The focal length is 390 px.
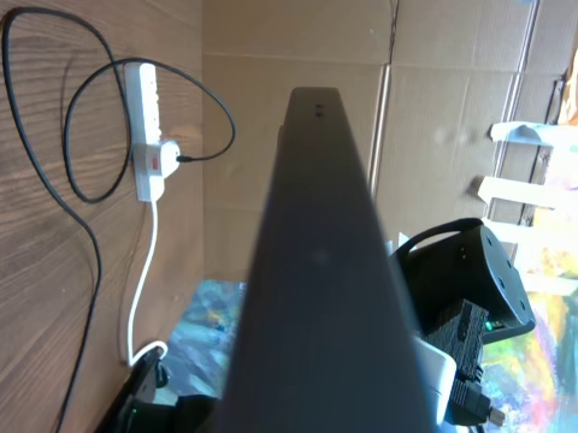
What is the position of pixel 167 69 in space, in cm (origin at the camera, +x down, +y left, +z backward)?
(-24.9, 20.5, -65.6)

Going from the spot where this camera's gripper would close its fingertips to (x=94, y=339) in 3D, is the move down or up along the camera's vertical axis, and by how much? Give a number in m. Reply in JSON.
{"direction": "down", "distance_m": 0.127}

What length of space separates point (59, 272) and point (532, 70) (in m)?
1.027

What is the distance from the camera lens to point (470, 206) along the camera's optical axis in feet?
3.330

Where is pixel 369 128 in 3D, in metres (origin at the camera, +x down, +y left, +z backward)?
(-0.217, -0.195, -0.963)

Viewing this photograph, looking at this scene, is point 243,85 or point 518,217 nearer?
point 243,85

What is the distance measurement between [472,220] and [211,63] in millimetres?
853

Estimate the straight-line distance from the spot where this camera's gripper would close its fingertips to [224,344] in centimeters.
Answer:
117.0

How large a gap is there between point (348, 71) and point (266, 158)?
0.940 feet

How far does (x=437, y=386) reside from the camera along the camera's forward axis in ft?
0.414

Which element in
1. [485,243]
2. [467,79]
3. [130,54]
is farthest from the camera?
[467,79]

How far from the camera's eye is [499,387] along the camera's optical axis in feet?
3.930

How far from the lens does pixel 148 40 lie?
61.7 centimetres

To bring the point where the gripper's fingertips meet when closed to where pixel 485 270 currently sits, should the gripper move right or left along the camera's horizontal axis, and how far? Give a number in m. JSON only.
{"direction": "right", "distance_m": 0.102}

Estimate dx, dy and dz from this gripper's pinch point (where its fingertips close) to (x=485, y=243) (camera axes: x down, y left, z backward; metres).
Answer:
(-0.019, -0.110, -0.119)

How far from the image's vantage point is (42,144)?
37.6cm

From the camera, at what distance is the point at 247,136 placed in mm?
988

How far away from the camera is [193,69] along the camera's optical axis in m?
0.869

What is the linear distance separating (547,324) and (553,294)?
97 millimetres

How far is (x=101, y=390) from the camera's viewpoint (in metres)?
0.530

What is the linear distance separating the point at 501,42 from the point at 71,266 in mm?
969

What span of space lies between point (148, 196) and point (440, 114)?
705mm

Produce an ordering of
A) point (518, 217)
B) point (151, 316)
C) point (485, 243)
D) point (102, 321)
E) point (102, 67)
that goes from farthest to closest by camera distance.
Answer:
1. point (518, 217)
2. point (151, 316)
3. point (102, 321)
4. point (102, 67)
5. point (485, 243)

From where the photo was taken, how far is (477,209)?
1.016 metres

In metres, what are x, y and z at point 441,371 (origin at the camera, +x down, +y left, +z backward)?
(0.051, -0.050, -0.128)

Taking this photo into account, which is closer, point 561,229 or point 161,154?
point 161,154

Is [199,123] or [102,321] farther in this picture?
[199,123]
